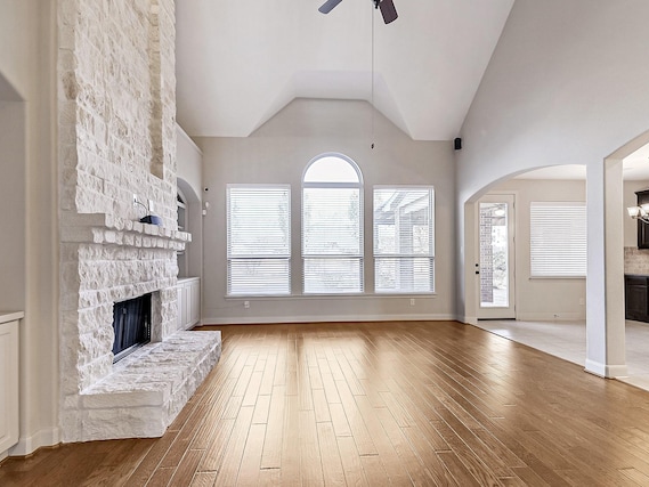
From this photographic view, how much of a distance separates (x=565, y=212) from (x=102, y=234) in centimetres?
822

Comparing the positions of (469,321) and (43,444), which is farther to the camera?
(469,321)

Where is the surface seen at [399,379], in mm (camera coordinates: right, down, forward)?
(748, 1354, 4198)

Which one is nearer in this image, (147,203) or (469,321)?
(147,203)

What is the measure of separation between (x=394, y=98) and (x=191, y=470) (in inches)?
249

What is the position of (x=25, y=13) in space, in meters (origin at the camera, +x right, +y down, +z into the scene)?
(-1.88, -1.45, 2.59)

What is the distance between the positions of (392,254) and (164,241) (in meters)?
4.52

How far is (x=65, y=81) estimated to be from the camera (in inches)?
109

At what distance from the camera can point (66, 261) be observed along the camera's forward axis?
2749 mm

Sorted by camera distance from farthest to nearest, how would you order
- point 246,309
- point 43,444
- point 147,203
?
point 246,309, point 147,203, point 43,444

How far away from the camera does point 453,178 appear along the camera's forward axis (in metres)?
7.91

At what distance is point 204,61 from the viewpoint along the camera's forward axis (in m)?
6.15

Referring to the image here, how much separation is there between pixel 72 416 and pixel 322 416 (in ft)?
5.69

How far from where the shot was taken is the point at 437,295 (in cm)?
782

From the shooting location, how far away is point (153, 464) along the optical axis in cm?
248

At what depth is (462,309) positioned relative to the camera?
24.9 feet

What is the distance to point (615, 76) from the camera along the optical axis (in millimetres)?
4130

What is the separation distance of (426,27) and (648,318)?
6.34 metres

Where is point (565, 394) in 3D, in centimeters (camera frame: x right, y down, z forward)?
(213, 134, 377)

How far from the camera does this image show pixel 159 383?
9.93ft

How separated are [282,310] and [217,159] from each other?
292cm

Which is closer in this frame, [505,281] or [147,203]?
[147,203]

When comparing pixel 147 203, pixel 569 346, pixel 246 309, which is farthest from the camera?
pixel 246 309
